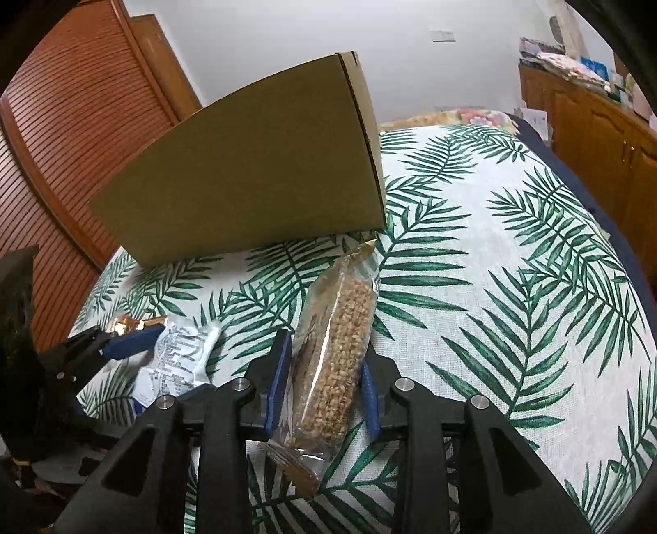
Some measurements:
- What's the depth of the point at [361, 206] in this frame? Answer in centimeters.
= 16.4
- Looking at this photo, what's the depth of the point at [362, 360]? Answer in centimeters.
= 10.0
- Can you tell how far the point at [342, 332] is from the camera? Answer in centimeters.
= 10.1
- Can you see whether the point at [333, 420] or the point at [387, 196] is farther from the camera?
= point at [387, 196]
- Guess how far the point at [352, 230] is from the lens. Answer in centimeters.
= 18.3
